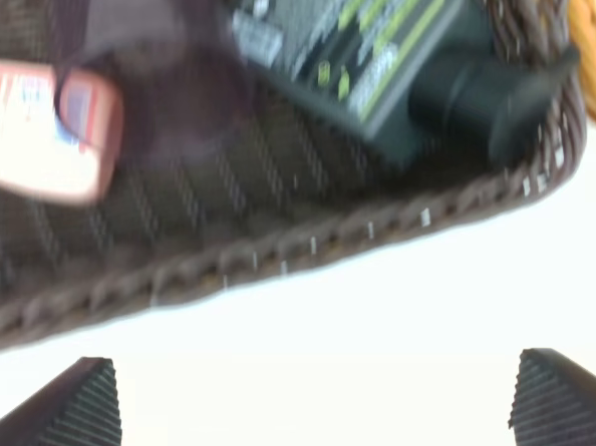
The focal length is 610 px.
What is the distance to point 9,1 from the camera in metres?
0.29

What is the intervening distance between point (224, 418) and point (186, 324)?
0.166 feet

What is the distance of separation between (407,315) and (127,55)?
18.6cm

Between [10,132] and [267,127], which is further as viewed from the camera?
[267,127]

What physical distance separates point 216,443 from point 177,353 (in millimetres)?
49

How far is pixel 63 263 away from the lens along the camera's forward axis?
30.0 cm

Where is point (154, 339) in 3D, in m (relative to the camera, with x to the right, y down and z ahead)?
(-0.071, 0.058, 0.304)

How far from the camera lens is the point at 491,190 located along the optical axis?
9.60 inches

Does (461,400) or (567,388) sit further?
(461,400)

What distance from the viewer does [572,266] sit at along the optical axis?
320mm

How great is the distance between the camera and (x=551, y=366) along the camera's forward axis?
102 millimetres

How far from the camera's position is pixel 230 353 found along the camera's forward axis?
12.07 inches

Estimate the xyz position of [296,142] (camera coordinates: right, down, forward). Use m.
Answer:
(-0.001, -0.041, 0.313)

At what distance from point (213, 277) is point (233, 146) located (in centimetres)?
10.7

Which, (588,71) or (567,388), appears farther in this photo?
(588,71)

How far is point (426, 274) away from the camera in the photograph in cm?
31.4

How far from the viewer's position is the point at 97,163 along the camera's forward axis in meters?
0.28

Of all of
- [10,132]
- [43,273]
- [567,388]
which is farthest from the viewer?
[43,273]

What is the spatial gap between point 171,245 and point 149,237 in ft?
0.04

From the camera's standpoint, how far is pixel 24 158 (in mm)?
269

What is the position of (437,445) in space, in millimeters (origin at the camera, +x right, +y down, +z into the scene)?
(71, 112, 313)

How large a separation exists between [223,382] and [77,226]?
106 millimetres

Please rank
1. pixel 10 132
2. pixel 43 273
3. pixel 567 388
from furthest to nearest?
pixel 43 273
pixel 10 132
pixel 567 388
